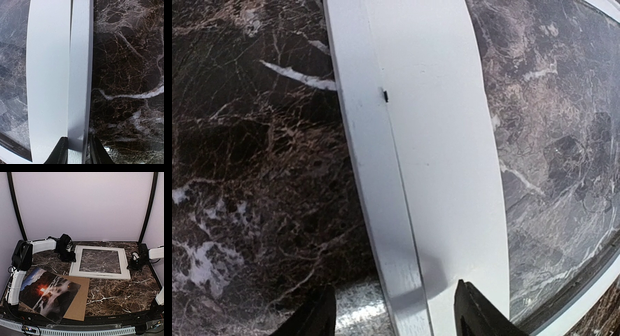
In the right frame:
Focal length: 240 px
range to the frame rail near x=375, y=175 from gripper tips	52 mm
